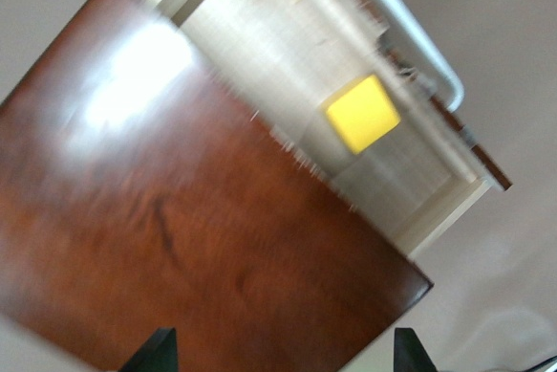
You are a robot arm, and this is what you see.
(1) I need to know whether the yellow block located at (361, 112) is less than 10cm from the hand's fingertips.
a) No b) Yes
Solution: a) No
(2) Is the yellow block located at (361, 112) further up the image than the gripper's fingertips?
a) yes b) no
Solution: a) yes
